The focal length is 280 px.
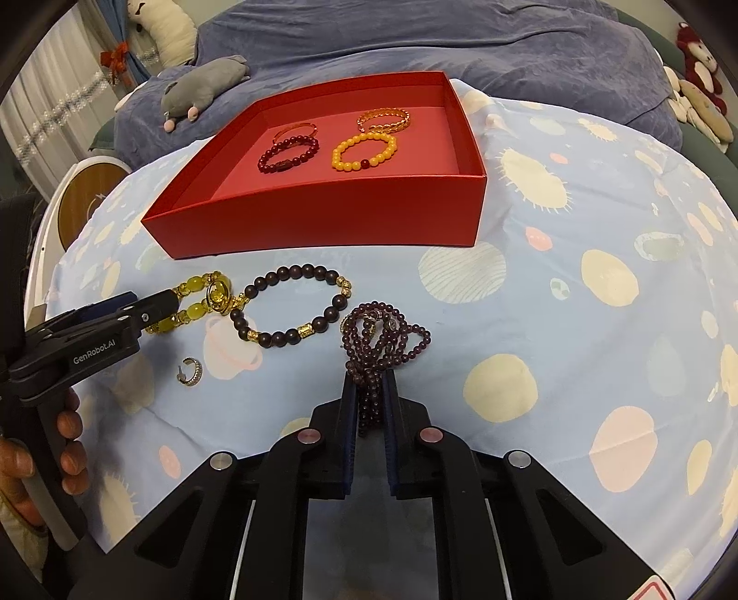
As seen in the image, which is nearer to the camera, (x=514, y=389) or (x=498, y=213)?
(x=514, y=389)

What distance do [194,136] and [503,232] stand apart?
43.12 inches

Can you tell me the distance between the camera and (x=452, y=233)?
149 millimetres

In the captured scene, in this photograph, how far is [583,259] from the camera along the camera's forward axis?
14.0cm

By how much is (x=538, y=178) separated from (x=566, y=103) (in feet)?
2.388

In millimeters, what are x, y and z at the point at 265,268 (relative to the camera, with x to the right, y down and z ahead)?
(-68, -27, 175)

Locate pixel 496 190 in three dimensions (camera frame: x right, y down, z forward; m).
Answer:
(0.085, -0.081, 0.166)

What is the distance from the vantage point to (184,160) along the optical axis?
0.336 m

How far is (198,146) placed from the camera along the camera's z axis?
1.201 feet

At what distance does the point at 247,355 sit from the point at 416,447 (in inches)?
4.28

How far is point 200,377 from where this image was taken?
143mm

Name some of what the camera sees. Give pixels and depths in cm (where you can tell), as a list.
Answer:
- dark bead bracelet (290, 309)
- purple bead strand (384, 336)
- red box (324, 217): 15.1 cm
- gold ring (216, 295)
- small hoop earring (190, 372)
- spotted blue cloth (576, 323): 12.3 cm

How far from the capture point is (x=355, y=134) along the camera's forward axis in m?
0.255

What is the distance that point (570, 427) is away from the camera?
9.9 cm

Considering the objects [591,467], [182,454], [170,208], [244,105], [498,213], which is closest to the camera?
[591,467]

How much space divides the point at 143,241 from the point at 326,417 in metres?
0.303

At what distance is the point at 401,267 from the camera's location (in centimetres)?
15.8

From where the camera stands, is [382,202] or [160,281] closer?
[382,202]
